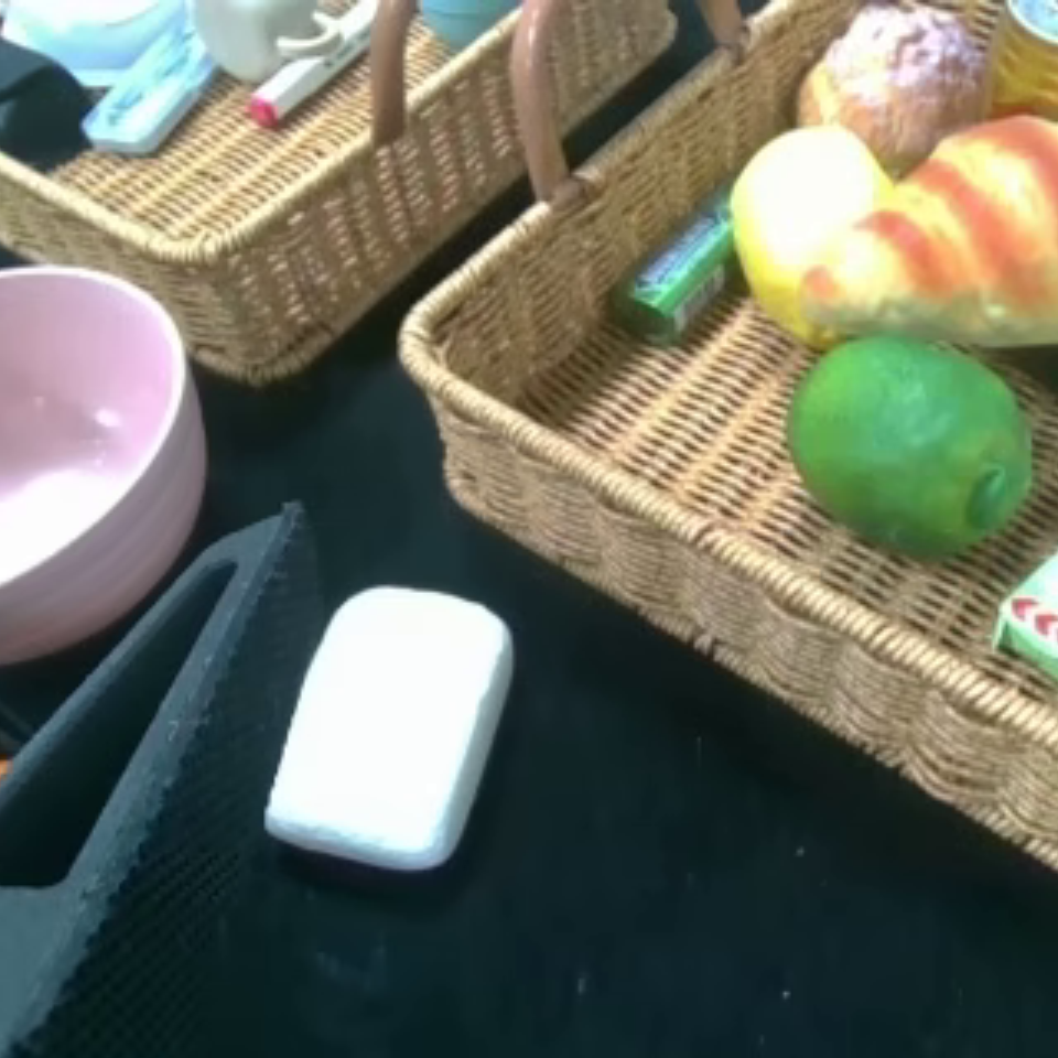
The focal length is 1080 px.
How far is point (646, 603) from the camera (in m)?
0.355
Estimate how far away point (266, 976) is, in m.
0.307
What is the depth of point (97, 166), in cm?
51.7
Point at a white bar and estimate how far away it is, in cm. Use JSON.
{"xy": [391, 725], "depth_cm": 32.5}
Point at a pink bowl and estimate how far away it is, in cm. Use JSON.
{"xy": [24, 447], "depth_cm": 40.1}
